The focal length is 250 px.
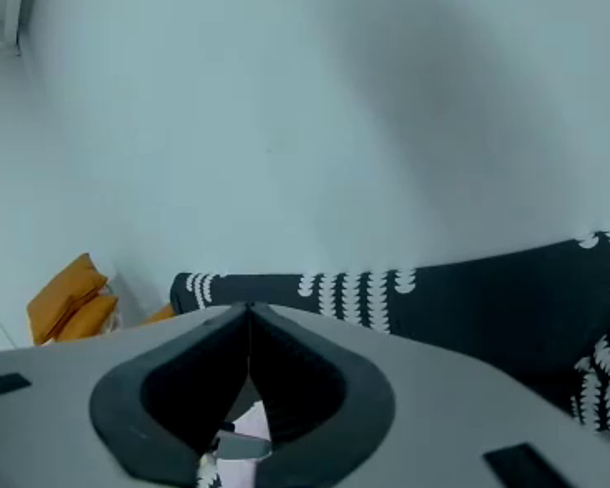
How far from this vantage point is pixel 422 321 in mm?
580

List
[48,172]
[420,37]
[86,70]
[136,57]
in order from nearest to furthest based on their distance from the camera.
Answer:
[420,37], [136,57], [86,70], [48,172]

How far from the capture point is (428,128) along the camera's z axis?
1.411 feet

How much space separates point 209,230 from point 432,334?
2.371ft

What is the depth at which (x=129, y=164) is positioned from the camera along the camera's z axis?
33.02 inches

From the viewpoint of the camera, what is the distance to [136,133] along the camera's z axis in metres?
0.728

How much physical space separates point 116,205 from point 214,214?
2.379 ft

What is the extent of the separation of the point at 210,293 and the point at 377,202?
738mm

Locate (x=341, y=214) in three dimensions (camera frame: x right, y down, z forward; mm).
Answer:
(87, -69, 605)

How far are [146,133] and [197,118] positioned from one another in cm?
28.4

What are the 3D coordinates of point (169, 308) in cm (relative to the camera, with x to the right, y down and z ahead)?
(-65.1, 34.9, 114.5)

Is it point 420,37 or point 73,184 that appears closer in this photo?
point 420,37

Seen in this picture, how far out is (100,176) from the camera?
1001 mm

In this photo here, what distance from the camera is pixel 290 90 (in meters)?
0.475

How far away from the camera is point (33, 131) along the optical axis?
95.5 cm

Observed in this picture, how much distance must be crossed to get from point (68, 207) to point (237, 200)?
4.750ft

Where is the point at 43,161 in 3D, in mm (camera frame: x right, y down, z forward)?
(-1727, -454, 1041)

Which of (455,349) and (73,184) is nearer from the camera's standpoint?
(455,349)

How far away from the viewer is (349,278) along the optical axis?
0.674 meters

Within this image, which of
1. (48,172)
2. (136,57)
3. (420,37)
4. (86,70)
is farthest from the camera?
(48,172)

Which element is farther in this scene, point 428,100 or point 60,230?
point 60,230

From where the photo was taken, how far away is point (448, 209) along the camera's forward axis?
503mm

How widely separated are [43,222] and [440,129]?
2.030 meters
